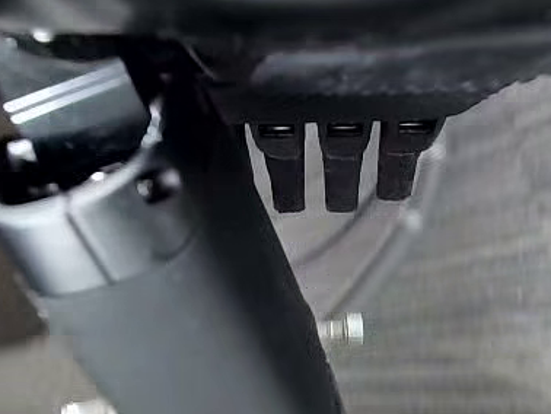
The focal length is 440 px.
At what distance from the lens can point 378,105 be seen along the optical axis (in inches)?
3.98

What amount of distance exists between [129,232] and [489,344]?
68.4 cm

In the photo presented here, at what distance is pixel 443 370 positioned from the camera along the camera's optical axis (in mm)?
662

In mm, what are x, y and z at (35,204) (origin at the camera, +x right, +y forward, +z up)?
(-25, 49, 0)

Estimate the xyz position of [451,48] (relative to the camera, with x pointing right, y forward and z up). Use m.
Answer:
(0.020, 0.050, 0.018)

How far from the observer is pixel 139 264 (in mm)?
50

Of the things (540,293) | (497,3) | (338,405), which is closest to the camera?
(497,3)

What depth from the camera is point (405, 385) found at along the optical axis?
71.2 centimetres

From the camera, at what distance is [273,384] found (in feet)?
0.210

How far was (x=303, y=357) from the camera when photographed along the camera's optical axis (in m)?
0.070

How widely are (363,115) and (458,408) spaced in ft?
2.244

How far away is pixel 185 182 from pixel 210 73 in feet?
0.080

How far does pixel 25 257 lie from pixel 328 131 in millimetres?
88

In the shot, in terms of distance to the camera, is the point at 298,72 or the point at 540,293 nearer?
the point at 298,72

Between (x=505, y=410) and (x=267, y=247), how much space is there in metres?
0.683

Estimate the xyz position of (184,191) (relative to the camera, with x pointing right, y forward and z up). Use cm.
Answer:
(-1.0, 5.1, 0.2)

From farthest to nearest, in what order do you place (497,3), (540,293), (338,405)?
(540,293) > (338,405) > (497,3)

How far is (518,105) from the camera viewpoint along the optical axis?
0.602 m

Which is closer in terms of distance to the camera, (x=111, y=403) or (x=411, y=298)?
(x=111, y=403)

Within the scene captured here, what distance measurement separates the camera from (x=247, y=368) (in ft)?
0.199

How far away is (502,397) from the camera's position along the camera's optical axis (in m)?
0.591

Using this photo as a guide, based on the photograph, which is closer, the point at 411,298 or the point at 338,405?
the point at 338,405

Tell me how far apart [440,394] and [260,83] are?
28.45 inches
